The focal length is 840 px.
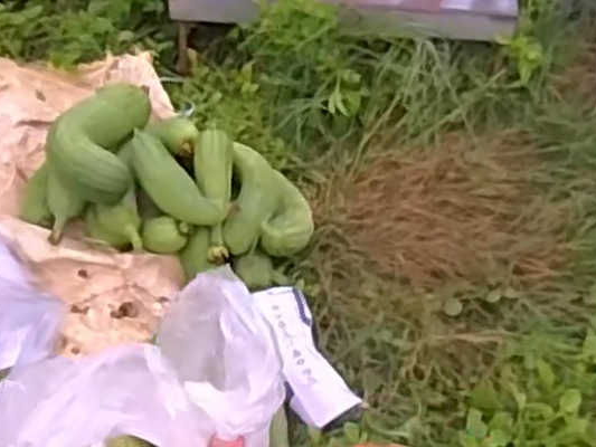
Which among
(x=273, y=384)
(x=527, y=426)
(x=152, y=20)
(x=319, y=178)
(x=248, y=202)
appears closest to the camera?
(x=273, y=384)

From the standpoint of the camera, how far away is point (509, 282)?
100.9cm

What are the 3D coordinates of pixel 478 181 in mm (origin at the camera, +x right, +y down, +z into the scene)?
(253, -59, 1179)

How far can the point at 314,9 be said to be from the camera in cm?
115.5

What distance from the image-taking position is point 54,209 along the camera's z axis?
3.442ft

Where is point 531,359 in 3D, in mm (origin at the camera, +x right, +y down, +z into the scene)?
(263, 153, 945)

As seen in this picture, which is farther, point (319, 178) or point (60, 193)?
point (319, 178)

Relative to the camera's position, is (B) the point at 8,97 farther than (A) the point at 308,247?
Yes

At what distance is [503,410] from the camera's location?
89.3 cm

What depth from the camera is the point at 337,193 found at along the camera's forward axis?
1.172 metres

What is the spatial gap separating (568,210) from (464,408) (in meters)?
0.317

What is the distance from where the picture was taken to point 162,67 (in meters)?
1.291

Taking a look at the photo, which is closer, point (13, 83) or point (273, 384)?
point (273, 384)

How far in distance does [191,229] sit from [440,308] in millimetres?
313

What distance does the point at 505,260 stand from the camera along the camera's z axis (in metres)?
1.027

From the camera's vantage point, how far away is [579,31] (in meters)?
1.309

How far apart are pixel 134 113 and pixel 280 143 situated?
0.209m

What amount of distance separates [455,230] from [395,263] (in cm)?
10.3

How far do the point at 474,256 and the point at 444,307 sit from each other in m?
0.091

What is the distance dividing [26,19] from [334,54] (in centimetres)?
49.3

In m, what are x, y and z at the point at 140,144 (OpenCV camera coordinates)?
(-0.195, -0.097, 1.034)

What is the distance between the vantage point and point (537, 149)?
3.898 feet

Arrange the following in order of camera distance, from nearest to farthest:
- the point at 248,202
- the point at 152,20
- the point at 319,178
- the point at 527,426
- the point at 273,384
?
1. the point at 273,384
2. the point at 527,426
3. the point at 248,202
4. the point at 319,178
5. the point at 152,20
